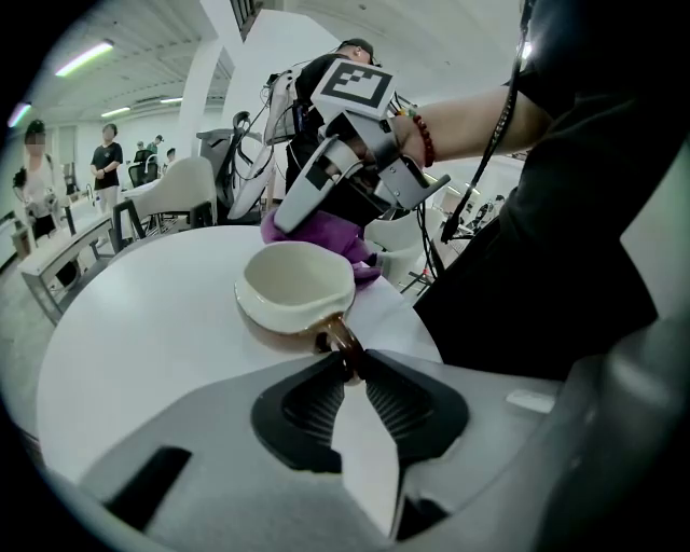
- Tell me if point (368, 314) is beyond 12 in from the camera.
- No
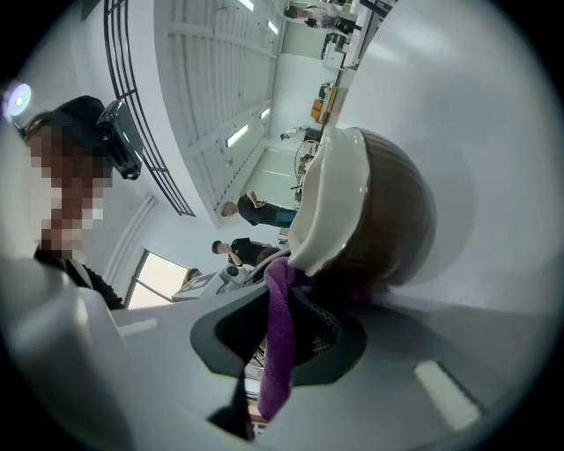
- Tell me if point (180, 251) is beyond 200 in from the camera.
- No
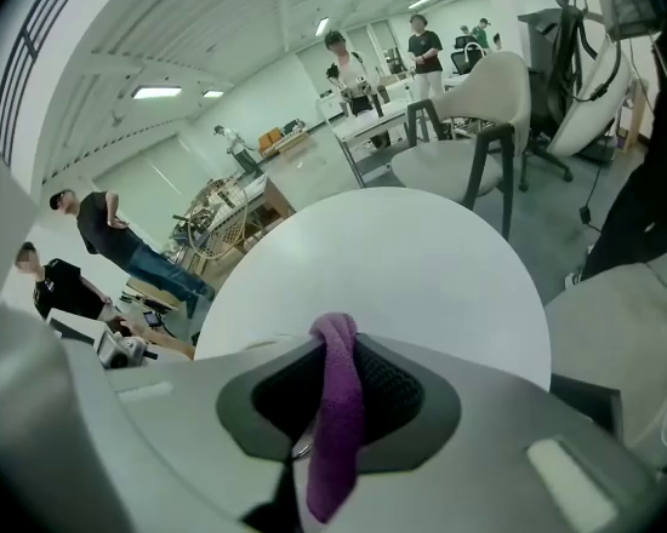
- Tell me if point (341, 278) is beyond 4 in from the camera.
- Yes
